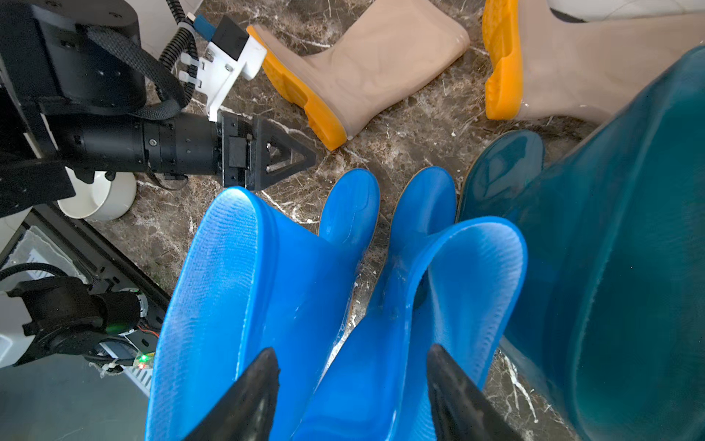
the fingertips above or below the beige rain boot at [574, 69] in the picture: Below.
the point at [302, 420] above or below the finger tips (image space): Below.
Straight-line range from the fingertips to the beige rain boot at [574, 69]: 45.0 cm.
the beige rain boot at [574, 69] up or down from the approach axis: Up.
